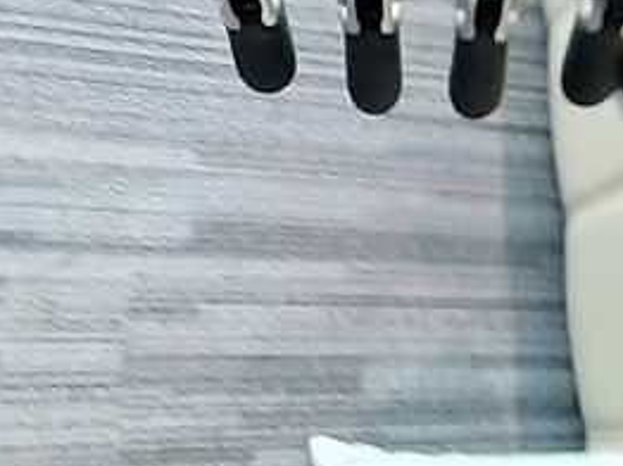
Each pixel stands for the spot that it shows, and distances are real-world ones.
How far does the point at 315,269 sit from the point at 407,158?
0.136 metres

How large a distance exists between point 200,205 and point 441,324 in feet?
0.755

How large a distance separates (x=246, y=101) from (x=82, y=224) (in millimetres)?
169

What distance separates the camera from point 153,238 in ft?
2.163

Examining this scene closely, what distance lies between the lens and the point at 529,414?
64.6 cm

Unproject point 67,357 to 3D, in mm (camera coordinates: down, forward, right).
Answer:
(95, 631, -179)

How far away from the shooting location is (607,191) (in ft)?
2.052

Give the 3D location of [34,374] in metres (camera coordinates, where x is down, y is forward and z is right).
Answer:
(0.106, 0.627, -0.200)

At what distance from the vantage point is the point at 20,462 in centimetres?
61.2

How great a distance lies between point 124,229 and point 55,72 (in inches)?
5.80

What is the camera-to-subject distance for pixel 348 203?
681 mm

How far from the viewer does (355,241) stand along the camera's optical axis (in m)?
0.672

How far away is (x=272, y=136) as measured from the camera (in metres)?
0.689

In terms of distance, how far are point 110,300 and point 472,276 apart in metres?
0.300

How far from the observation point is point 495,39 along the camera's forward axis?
6.91 inches

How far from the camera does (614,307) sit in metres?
0.601

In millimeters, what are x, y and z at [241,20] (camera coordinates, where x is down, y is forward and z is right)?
(-47, 170, -14)

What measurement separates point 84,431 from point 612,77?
553 millimetres
